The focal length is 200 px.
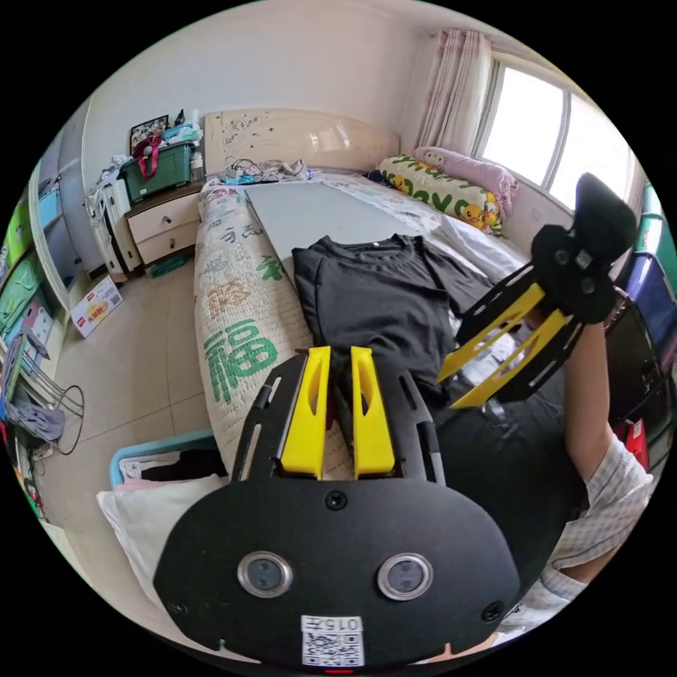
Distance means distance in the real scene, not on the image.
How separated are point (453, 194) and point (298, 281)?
4.796 ft

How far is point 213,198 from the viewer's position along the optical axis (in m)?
0.736

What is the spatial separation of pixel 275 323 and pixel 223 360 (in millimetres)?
90

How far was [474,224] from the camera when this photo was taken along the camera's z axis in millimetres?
1051

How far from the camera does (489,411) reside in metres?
0.213

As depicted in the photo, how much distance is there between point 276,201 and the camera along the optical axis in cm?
64.8

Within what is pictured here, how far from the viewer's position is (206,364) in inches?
9.66

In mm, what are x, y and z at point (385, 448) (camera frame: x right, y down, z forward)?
(16, 37, 65)

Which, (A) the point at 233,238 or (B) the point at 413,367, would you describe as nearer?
(B) the point at 413,367

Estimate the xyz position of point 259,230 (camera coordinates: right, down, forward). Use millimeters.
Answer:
(-232, -331, 488)

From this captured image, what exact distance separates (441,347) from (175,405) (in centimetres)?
93.1

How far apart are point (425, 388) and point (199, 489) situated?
32.4cm

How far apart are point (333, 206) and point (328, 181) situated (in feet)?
2.614

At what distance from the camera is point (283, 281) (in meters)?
0.343

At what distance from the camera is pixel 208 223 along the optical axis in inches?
21.03

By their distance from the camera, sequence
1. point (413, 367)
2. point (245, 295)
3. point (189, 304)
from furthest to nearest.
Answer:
point (189, 304) → point (245, 295) → point (413, 367)

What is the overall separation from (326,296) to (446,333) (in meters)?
0.189

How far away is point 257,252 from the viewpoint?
16.03 inches

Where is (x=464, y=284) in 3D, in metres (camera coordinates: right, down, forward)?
(0.286, -0.139, 0.392)

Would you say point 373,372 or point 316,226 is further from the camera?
point 316,226

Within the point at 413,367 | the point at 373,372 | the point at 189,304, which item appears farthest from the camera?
the point at 189,304

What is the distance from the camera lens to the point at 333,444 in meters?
0.184

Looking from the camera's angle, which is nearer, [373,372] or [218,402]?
[373,372]
